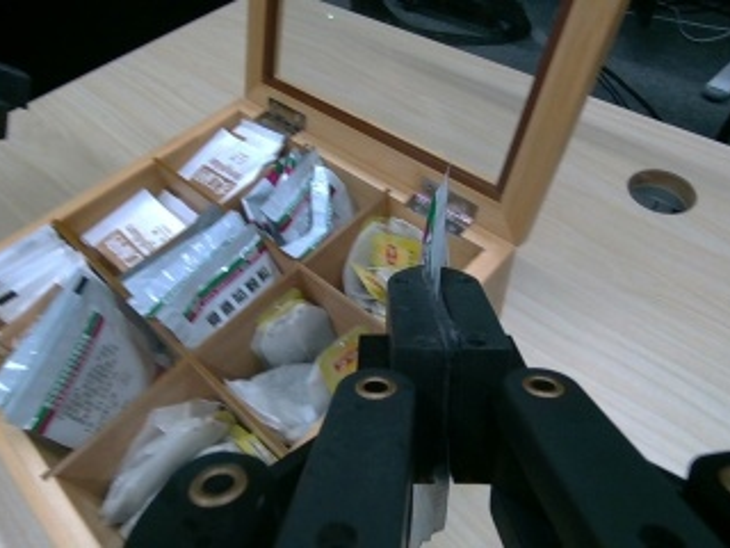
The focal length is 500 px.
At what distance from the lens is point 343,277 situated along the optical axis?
28.6 centimetres

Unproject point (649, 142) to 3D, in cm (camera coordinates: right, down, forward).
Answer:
(23.9, -11.1, 40.6)

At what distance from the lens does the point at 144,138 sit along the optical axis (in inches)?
18.37

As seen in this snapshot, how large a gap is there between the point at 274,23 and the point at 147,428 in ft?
0.835

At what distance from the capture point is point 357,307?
0.243 metres

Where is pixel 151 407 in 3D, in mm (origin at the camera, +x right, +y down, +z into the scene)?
(-95, 60, 224)

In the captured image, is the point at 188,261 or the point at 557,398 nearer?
the point at 557,398

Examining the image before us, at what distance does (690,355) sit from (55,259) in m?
0.376

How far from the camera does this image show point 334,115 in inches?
12.41

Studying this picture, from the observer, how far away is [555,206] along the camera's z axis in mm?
370

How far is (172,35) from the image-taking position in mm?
588

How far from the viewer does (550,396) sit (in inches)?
2.66

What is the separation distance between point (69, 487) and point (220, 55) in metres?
0.475

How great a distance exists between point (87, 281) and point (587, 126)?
1.306 ft

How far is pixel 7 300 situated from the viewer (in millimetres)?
281

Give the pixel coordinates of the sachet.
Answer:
(434,234)

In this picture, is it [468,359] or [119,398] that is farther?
[119,398]

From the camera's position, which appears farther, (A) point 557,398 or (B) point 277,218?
(B) point 277,218
